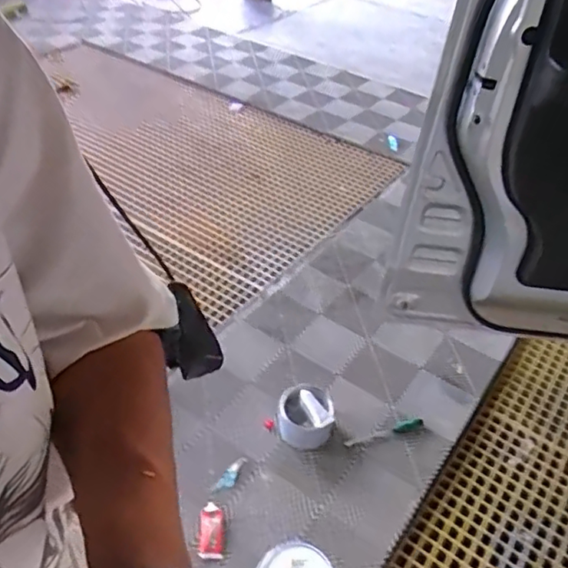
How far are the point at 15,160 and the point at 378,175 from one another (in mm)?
2481

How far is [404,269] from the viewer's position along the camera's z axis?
151.9 cm

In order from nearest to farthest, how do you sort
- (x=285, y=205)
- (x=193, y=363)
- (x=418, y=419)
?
(x=193, y=363)
(x=418, y=419)
(x=285, y=205)

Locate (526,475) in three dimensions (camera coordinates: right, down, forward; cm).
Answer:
(66.1, 52.1, 160.2)

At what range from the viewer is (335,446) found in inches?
64.91

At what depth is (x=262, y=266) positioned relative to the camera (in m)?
2.249

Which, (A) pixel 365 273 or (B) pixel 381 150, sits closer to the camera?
(A) pixel 365 273

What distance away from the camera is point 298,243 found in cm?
235.2

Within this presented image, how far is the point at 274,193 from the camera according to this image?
108.47 inches

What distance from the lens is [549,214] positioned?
1.285 metres

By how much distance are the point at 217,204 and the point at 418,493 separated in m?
1.696

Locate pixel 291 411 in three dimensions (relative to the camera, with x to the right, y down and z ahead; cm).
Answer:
(2.0, 35.1, 161.1)

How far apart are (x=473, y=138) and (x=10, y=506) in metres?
1.158

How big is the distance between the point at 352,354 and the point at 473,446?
443mm

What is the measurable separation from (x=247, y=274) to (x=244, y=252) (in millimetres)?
129

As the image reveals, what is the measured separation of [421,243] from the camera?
4.794 feet

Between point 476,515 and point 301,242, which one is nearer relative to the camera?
point 476,515

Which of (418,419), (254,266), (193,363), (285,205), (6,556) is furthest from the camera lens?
(285,205)

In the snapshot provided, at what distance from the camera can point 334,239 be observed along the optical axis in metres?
2.300

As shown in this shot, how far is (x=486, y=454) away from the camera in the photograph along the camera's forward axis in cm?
164.1

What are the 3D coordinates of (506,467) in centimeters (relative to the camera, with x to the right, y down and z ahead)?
(61.0, 50.5, 161.7)

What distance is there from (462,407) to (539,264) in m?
0.544

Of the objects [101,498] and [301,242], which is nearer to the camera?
[101,498]
